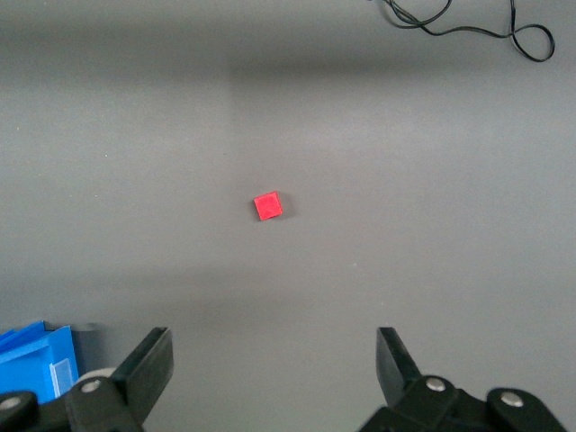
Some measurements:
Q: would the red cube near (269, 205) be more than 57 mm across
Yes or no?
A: no
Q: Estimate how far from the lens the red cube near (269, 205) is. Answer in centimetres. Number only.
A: 57.3
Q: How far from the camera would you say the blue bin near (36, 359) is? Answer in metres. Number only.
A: 0.601
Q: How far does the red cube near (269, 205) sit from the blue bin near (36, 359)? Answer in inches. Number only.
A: 19.2
